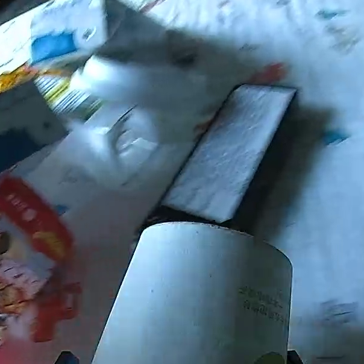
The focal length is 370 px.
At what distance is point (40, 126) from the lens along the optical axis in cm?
18.7

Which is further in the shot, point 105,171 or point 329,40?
point 329,40

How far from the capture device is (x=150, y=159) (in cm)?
24.2

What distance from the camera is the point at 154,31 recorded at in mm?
274

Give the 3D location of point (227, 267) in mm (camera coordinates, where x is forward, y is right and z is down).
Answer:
(102, 13, 24)

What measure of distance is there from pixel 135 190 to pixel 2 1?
1.00m

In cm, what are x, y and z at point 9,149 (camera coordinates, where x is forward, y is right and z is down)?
(17.3, -8.5, -1.9)

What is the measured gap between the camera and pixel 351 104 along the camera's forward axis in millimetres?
223

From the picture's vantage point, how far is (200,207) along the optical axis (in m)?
0.18

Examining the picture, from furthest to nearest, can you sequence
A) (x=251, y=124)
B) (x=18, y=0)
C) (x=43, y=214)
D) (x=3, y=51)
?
(x=18, y=0)
(x=3, y=51)
(x=251, y=124)
(x=43, y=214)

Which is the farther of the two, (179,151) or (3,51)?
(3,51)

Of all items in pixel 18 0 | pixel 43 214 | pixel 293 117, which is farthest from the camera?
pixel 18 0

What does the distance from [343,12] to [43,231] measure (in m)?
0.32

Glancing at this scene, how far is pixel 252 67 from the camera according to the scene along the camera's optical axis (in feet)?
0.90

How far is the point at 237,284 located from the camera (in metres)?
0.10

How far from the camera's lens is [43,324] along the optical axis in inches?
7.43

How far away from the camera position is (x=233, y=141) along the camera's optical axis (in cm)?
20.3

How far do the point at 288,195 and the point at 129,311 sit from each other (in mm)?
121

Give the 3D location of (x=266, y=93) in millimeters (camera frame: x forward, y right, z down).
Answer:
(219, 51, -55)

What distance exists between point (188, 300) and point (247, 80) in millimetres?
208

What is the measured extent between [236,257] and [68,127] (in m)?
0.13

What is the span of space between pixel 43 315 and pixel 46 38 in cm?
17.8

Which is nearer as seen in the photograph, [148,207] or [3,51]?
[148,207]
